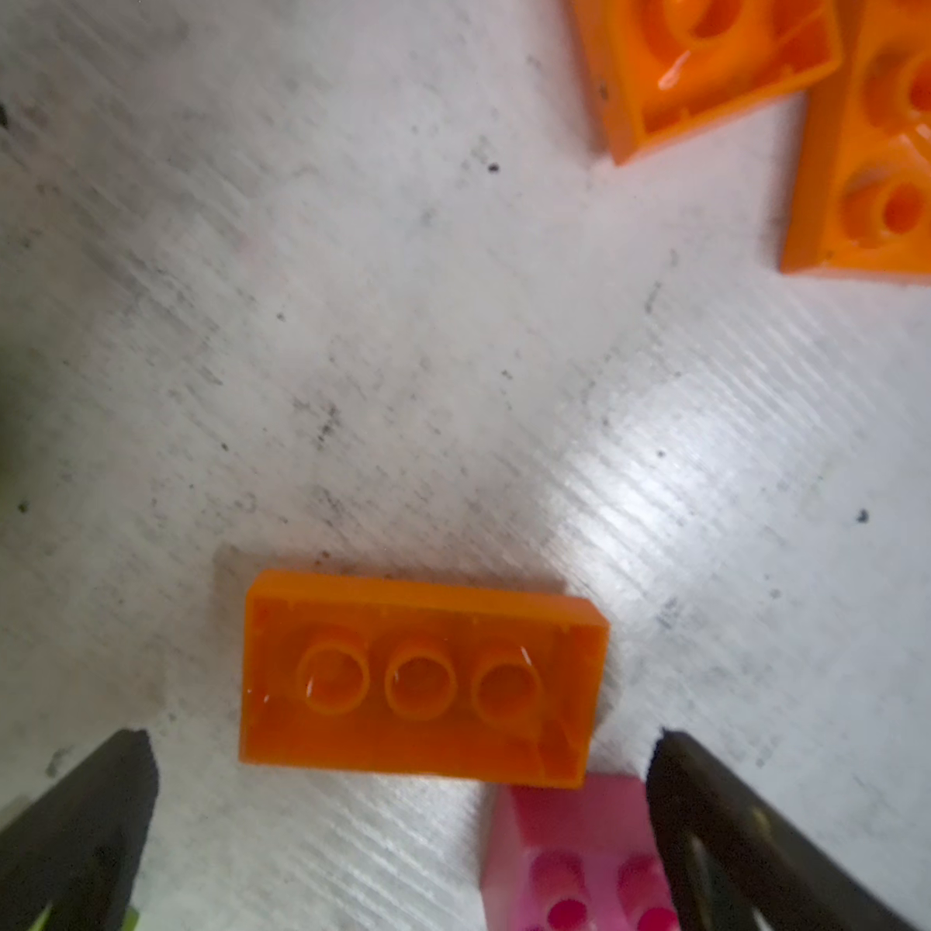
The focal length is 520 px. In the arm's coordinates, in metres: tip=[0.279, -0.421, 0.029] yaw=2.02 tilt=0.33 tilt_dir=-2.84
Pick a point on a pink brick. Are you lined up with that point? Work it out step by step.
Pink brick: pixel (569, 855)
Where the gripper would land: (400, 757)
Offset right in the image ≈ 0.031 m
Offset up in the image ≈ -0.016 m
Image right, in the arm's axes = (cos(yaw), sin(yaw)) = (cos(2.02), sin(2.02)) = (-0.434, 0.901)
Image up, in the arm's axes = (-sin(yaw), cos(yaw)) = (-0.901, -0.434)
Move = offset right · image right + offset up · image up = 0.031 · (-0.434, 0.901) + (-0.016) · (-0.901, -0.434) = (0.001, 0.035) m
Goal = tip + move = (0.279, -0.421) + (0.001, 0.035) = (0.280, -0.386) m
Length of the move = √(0.001² + 0.035²) = 0.035 m
Lined up (within 0.02 m)? 0.035 ≥ 0.02, so no
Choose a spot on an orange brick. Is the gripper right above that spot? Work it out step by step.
Orange brick: pixel (421, 680)
Where the gripper would land: (400, 757)
Offset right in the image ≈ 0.004 m
Offset up in the image ≈ 0.013 m
Image right, in the arm's axes = (cos(yaw), sin(yaw)) = (cos(2.02), sin(2.02)) = (-0.434, 0.901)
Image up, in the arm's axes = (-sin(yaw), cos(yaw)) = (-0.901, -0.434)
Move = offset right · image right + offset up · image up = 0.004 · (-0.434, 0.901) + 0.013 · (-0.901, -0.434) = (-0.013, -0.002) m
Goal = tip + move = (0.279, -0.421) + (-0.013, -0.002) = (0.266, -0.423) m
Length of the move = √((-0.013)² + (-0.002)²) = 0.013 m
Lined up (within 0.02 m)? 0.013 < 0.02, so yes
